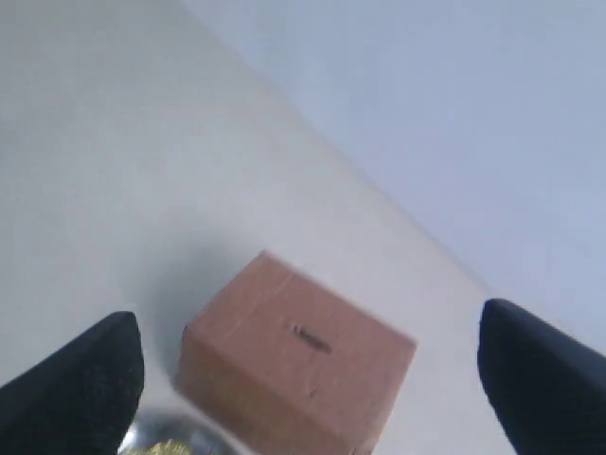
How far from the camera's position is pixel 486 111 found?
0.63m

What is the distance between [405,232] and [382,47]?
304mm

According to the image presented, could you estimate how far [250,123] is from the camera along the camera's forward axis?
0.94m

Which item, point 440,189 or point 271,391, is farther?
point 440,189

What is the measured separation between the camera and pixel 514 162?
61.6cm

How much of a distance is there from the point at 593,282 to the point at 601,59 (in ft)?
0.86

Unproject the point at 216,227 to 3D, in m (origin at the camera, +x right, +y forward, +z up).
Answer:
(-0.128, 0.701, -0.026)

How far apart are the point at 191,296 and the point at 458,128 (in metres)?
0.43

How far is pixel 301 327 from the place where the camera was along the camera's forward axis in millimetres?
466

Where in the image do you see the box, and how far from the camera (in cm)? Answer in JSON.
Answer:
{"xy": [284, 380], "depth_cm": 42.0}

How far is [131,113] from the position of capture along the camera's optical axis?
0.87 m

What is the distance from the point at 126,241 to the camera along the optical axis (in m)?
0.64

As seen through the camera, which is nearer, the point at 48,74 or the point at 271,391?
the point at 271,391

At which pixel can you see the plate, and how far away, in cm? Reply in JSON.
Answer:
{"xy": [156, 432], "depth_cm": 46.0}

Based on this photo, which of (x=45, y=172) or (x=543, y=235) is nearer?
(x=543, y=235)

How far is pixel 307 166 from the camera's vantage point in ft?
2.88

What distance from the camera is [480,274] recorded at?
2.293 ft

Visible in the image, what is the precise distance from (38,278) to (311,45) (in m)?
0.60

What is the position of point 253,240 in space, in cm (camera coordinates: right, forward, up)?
(-7.2, 69.7, -4.6)
